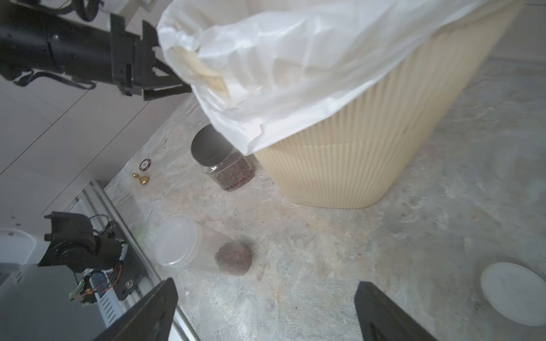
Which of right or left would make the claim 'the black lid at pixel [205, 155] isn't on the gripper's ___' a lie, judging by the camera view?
left
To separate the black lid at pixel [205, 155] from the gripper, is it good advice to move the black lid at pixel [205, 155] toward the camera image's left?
yes
